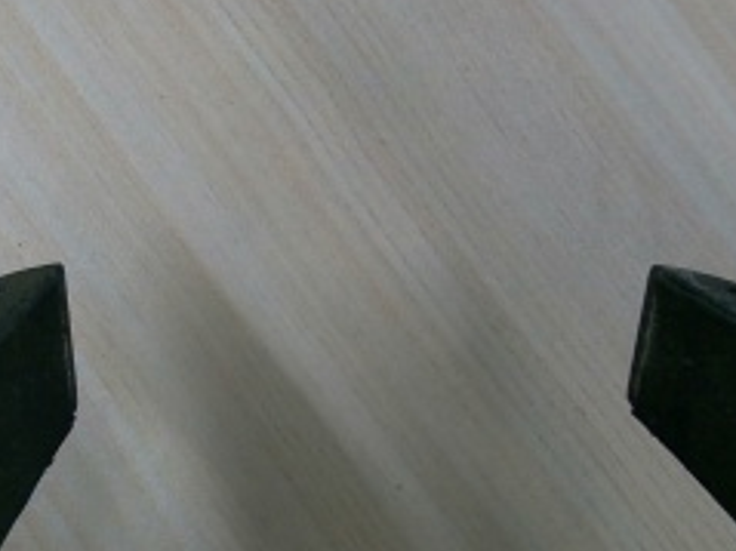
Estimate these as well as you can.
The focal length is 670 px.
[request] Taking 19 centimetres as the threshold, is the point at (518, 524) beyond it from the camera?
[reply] No
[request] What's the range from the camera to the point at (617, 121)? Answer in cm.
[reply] 13.1 centimetres
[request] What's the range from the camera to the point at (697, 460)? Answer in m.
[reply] 0.087 metres
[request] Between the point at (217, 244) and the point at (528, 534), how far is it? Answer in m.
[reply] 0.079 metres
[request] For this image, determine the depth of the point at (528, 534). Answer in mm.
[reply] 129 millimetres
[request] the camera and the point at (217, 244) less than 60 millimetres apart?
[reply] No
